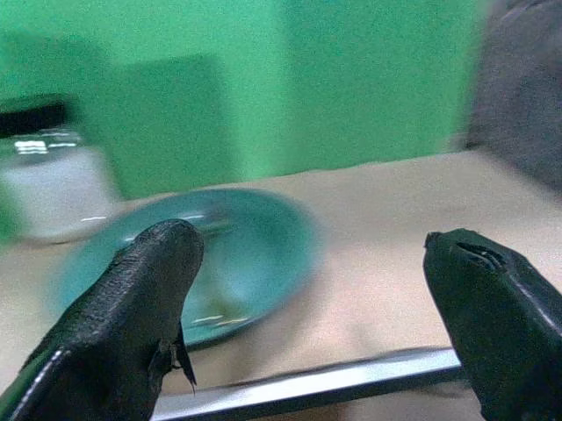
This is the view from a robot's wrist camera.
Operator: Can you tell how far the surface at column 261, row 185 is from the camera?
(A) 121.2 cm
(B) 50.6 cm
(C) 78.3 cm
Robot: B
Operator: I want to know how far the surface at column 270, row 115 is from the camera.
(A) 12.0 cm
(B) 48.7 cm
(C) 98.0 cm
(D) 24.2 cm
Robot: B
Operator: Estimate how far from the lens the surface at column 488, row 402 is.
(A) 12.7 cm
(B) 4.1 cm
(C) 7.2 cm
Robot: C
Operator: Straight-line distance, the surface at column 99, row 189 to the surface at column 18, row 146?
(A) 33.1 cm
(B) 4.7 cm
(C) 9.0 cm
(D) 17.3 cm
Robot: C
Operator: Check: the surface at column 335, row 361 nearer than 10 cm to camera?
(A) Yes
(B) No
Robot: B
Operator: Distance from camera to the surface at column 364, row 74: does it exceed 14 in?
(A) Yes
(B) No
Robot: A
